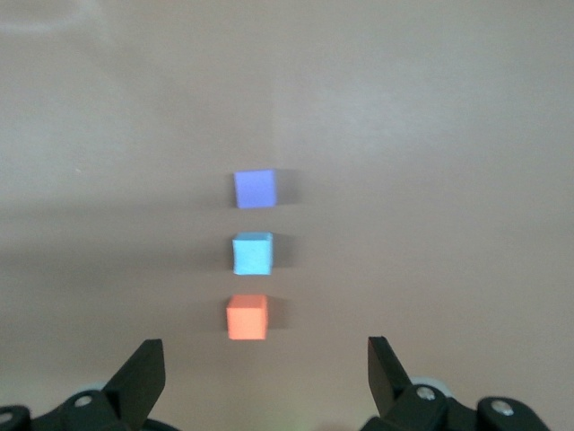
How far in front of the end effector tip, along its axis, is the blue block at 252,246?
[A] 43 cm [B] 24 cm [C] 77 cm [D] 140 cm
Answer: [A]
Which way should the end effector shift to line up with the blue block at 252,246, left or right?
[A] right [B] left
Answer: [B]
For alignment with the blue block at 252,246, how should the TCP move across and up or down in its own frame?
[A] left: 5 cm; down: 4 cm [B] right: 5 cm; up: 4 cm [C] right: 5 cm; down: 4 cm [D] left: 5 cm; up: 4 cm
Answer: [A]
